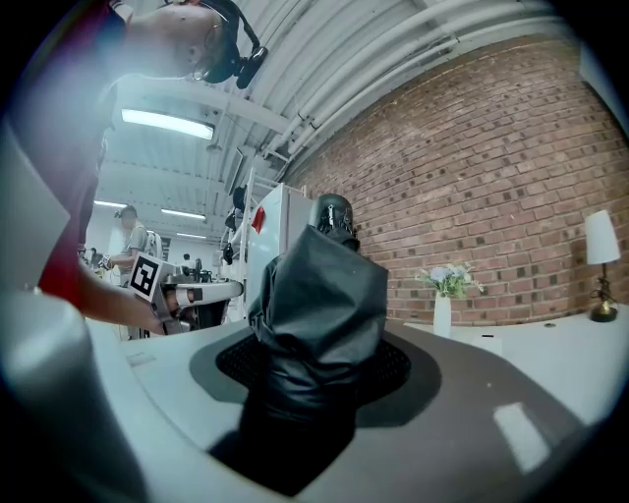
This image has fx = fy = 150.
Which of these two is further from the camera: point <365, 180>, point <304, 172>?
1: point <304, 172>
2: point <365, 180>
1: point <304, 172>

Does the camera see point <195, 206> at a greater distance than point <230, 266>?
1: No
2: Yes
2: Yes

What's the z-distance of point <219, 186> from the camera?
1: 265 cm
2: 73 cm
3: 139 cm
1: 265 cm

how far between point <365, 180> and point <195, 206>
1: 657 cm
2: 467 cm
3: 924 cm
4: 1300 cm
2: 467 cm

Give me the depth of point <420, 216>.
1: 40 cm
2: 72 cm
2: 72 cm

